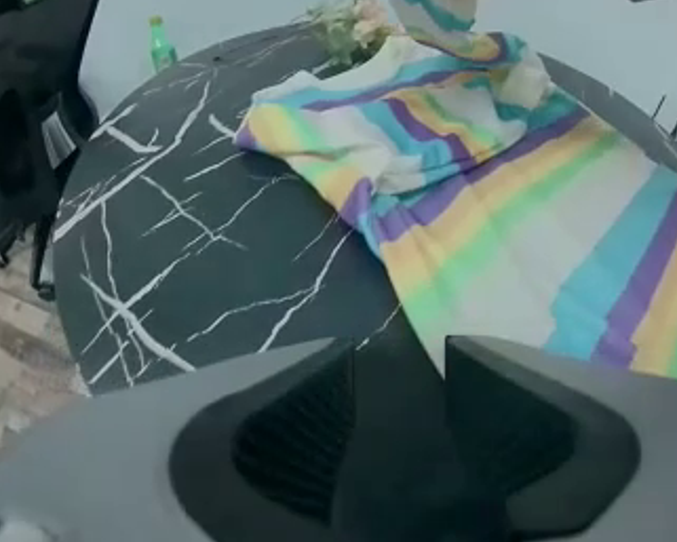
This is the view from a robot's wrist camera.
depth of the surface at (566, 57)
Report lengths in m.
0.706
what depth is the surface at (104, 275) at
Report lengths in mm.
213
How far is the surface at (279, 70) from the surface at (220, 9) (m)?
0.724
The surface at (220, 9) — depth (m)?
0.774
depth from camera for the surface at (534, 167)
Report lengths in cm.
25.7
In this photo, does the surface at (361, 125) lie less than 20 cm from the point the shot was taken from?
No.
